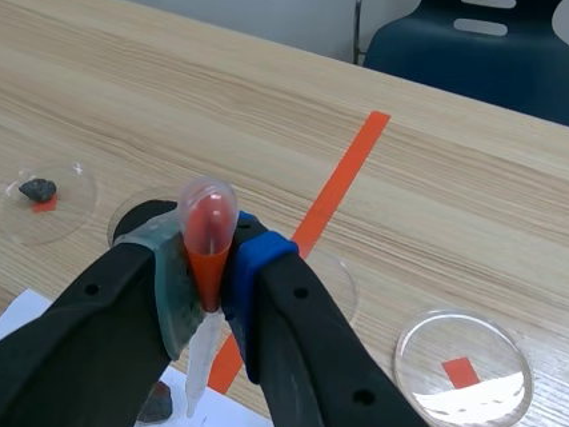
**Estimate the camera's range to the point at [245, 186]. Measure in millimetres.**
475 millimetres from the camera.

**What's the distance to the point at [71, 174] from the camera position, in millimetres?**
Estimated at 484 millimetres.

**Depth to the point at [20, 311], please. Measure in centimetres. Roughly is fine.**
It's about 39 centimetres away.

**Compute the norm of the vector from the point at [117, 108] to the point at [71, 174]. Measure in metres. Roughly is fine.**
Best guess: 0.10 metres.

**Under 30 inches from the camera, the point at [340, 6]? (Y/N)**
N.

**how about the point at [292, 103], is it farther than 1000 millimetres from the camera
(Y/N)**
N.

